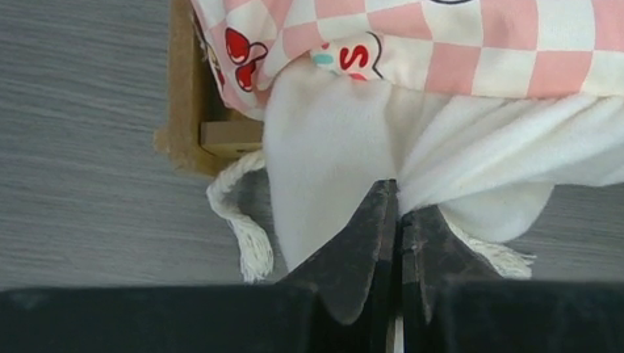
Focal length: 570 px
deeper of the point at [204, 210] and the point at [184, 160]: the point at [204, 210]
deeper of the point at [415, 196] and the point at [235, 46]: the point at [235, 46]
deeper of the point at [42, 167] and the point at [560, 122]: the point at [42, 167]
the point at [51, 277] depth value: 32.7 centimetres
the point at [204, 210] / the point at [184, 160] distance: 10.6 centimetres
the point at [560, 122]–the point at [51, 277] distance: 27.8 centimetres
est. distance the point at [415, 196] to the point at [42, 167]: 25.9 centimetres
